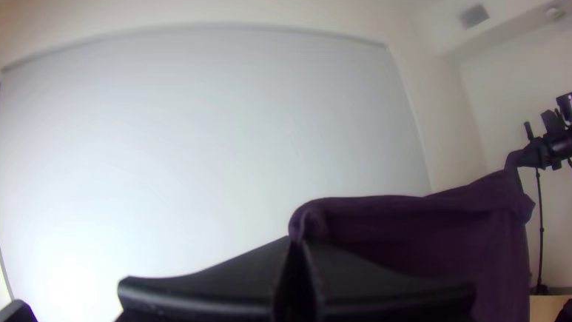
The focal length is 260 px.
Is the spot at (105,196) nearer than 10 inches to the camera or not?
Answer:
no
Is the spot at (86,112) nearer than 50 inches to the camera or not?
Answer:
yes
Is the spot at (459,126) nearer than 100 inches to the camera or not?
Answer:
yes
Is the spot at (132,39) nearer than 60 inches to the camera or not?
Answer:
yes
